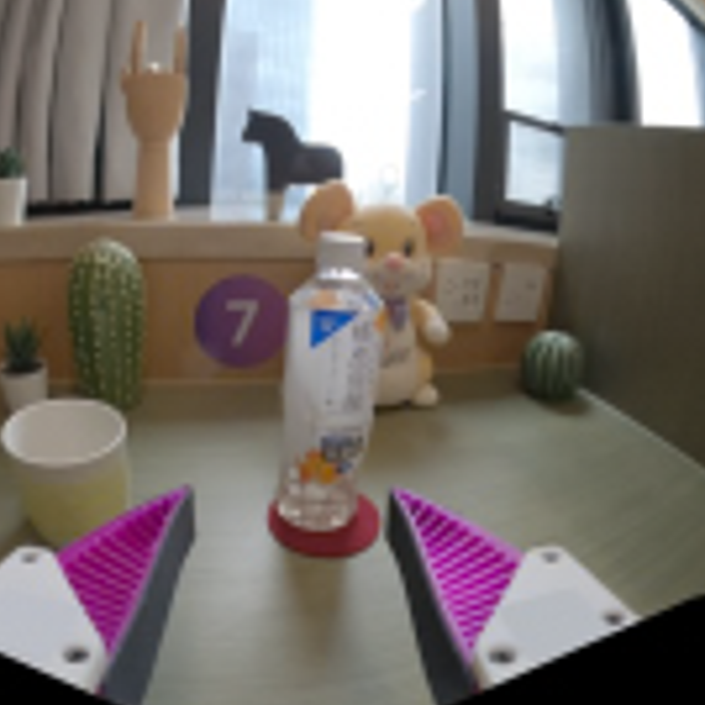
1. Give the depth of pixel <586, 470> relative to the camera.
17.3 inches
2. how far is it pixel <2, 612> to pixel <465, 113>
53.5 inches
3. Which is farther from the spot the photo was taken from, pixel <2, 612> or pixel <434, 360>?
Pixel <434, 360>
